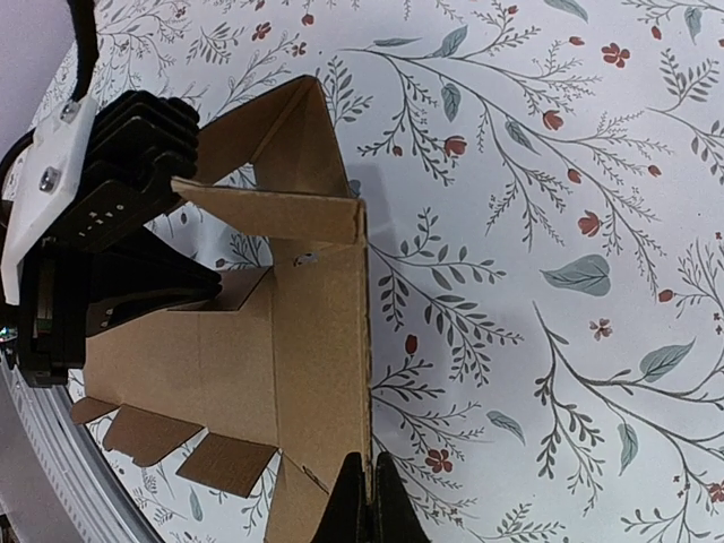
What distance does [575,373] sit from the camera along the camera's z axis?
15.8 centimetres

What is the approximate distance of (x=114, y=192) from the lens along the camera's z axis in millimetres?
81

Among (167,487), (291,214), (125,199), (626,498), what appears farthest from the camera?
(167,487)

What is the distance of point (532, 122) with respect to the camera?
17.3 cm

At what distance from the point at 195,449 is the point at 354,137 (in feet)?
0.688

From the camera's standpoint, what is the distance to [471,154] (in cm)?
18.3

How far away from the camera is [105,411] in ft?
0.768

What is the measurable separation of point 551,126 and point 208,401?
10.02 inches

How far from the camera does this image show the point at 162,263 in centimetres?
16.0

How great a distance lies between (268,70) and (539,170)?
0.605 ft

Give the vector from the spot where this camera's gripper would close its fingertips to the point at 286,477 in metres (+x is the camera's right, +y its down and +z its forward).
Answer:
(-0.045, 0.065, 0.101)

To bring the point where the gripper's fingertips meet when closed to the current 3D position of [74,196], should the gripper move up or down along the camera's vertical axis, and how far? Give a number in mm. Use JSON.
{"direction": "up", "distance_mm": 71}

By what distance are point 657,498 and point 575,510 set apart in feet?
0.153

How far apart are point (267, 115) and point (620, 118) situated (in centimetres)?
17.3

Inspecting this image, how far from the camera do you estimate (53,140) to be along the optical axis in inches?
3.18

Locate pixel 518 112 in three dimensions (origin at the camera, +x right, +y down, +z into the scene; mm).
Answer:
(79, -80, 176)

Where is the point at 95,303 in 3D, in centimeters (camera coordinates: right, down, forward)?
(-10.5, 1.4, 12.6)

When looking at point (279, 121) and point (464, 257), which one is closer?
point (279, 121)

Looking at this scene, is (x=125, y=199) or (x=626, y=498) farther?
(x=626, y=498)

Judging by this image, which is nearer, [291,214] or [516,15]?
[291,214]

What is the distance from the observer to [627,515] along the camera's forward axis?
0.138 metres

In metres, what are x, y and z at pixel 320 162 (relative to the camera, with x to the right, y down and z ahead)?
(-0.016, -0.039, 0.137)

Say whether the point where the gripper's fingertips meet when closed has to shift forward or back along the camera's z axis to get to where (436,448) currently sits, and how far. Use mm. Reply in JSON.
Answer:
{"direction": "forward", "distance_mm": 84}

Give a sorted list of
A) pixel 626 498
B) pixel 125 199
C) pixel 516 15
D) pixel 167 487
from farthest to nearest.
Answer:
pixel 167 487, pixel 516 15, pixel 626 498, pixel 125 199

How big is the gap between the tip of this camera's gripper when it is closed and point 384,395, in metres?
0.098

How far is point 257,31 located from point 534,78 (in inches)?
7.81

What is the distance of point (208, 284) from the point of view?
0.186m
